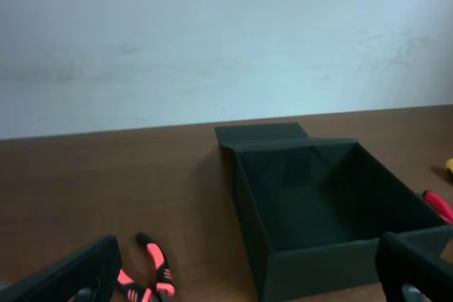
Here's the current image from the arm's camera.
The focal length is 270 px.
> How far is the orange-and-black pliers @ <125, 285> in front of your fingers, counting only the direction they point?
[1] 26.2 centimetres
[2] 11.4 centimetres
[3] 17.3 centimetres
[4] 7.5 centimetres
[2] 11.4 centimetres
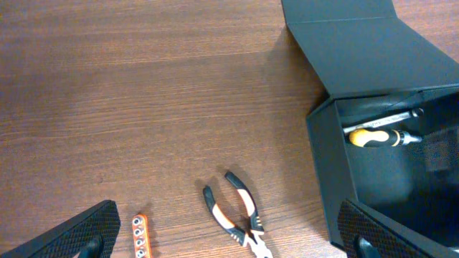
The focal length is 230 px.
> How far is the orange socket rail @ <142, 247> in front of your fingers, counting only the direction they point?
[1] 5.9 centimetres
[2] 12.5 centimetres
[2] 12.5 centimetres
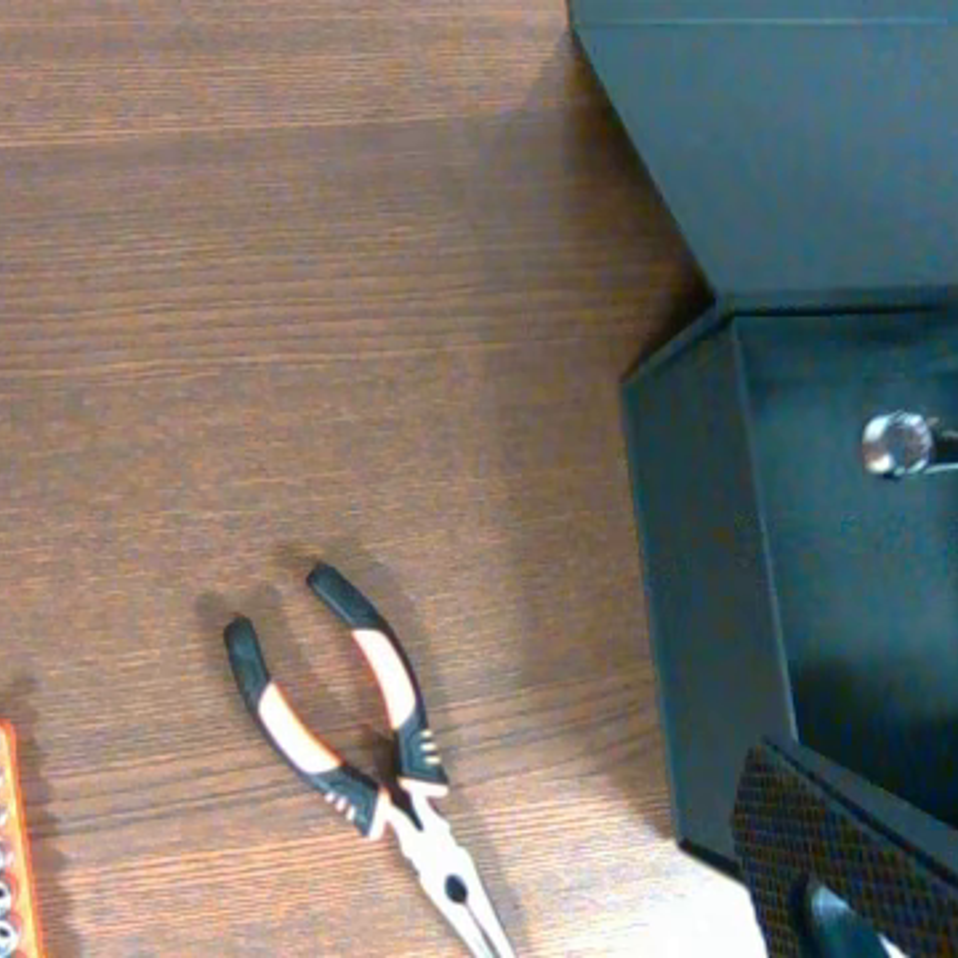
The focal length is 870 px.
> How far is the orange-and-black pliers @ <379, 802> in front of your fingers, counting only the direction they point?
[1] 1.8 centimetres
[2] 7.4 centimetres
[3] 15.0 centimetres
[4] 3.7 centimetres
[3] 15.0 centimetres
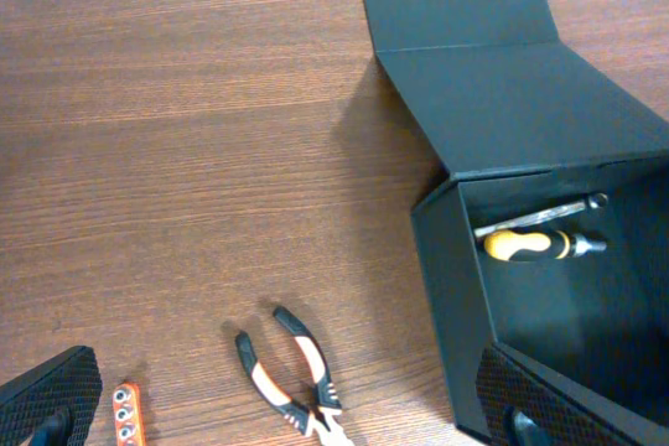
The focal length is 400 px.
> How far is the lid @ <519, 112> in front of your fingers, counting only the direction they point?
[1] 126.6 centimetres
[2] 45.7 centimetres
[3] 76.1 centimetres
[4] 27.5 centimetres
[4] 27.5 centimetres
